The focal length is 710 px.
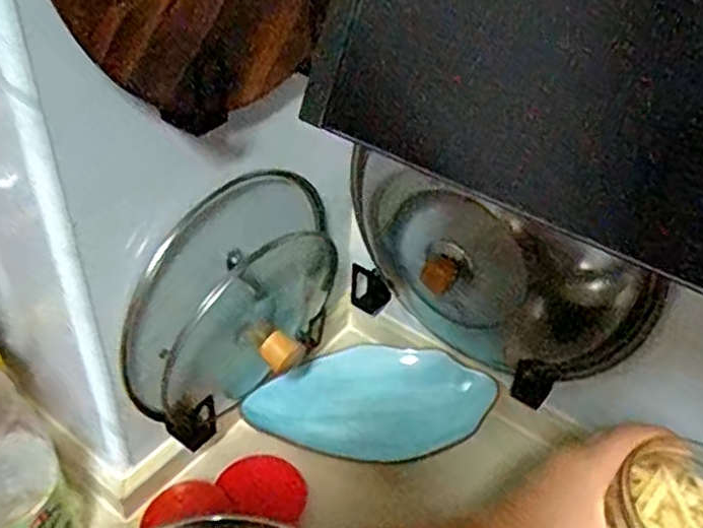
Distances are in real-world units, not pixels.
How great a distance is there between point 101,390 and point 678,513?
513 mm

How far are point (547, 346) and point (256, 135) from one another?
0.372m

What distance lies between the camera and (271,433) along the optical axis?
798 mm

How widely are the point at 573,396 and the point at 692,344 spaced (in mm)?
167

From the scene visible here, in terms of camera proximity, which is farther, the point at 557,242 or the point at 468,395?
the point at 468,395

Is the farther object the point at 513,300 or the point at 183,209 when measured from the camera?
the point at 513,300

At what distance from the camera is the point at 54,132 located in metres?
0.511

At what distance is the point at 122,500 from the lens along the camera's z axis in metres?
0.727

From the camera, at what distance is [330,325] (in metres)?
0.947

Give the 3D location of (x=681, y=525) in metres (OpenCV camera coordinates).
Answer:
(0.186, 0.147, 0.401)

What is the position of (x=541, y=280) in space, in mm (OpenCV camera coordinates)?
(190, 17, 712)

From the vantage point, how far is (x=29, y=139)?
1.625ft

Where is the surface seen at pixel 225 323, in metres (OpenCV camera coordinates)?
(-0.124, 0.059, 0.701)

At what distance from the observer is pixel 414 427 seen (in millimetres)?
818

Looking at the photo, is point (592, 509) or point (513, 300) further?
point (513, 300)

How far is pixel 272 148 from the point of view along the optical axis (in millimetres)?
689

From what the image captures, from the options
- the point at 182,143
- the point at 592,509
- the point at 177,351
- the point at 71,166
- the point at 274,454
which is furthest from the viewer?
the point at 274,454

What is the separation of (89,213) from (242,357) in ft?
0.855

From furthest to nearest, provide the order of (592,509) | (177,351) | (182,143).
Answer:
(177,351)
(182,143)
(592,509)

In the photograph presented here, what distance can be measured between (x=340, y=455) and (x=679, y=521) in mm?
454

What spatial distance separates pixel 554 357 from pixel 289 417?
0.982 ft

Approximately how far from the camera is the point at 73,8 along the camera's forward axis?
0.461m

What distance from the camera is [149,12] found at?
50.7 centimetres
